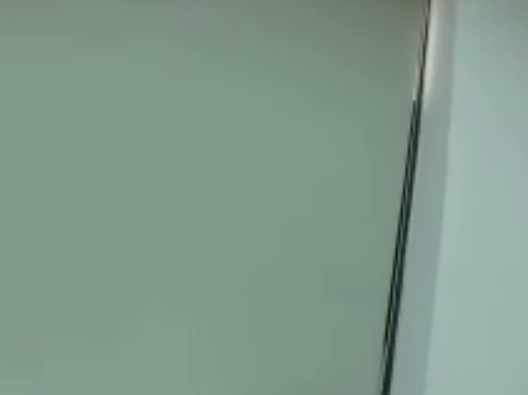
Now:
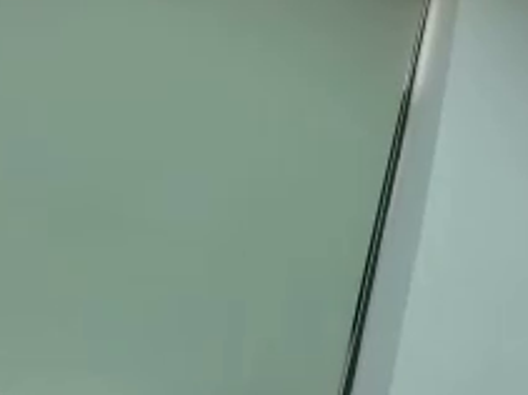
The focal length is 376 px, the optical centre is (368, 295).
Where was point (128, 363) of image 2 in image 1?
[173, 387]
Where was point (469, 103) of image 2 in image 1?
[477, 107]
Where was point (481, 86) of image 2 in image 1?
[488, 88]
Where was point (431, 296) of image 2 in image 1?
[457, 301]
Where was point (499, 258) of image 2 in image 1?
[523, 257]
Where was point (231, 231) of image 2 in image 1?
[260, 255]
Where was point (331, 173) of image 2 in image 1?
[350, 191]
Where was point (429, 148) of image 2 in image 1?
[442, 156]
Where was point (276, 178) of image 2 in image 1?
[298, 201]
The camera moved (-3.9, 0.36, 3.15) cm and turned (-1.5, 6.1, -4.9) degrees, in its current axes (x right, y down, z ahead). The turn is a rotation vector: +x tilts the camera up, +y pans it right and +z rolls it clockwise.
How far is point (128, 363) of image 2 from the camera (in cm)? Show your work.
In image 1: (173, 387)
Lens distortion: too large to triangulate
Depth ≈ 92.0 cm
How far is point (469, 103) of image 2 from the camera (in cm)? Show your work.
In image 1: (477, 107)
Lens distortion: too large to triangulate
Depth ≈ 116.4 cm
